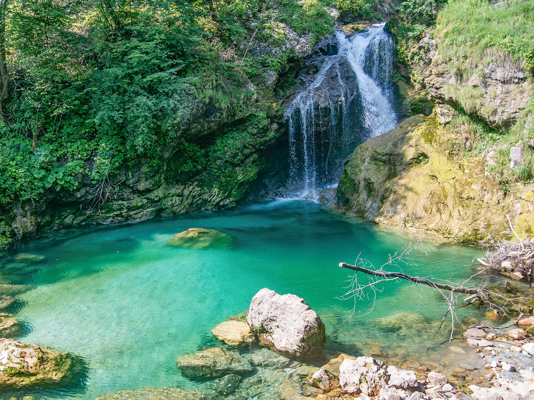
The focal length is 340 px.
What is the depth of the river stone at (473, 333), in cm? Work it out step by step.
Edge pixels: (462, 334), (486, 333)
Real span ≈ 35.5 cm
Apparent span = √((486 - 462)² + (334 - 333)²) = 24 px
Depth = focal length · real span / apparent span = 340 · 35.5 / 24 = 502.9 cm
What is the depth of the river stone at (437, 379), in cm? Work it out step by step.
Edge pixels: (427, 376), (448, 382)
Real span ≈ 25.4 cm
Apparent span = √((448 - 427)² + (382 - 376)²) = 22 px
Depth = focal length · real span / apparent span = 340 · 25.4 / 22 = 392.5 cm
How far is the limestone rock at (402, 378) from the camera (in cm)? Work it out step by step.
Edge pixels: (387, 371), (416, 379)
Real span ≈ 34.9 cm
Apparent span = √((416 - 387)² + (379 - 371)²) = 30 px
Depth = focal length · real span / apparent span = 340 · 34.9 / 30 = 395.5 cm
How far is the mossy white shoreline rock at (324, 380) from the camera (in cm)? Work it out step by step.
Edge pixels: (314, 373), (338, 387)
Real span ≈ 34.3 cm
Apparent span = √((338 - 314)² + (387 - 373)²) = 28 px
Depth = focal length · real span / apparent span = 340 · 34.3 / 28 = 416.5 cm
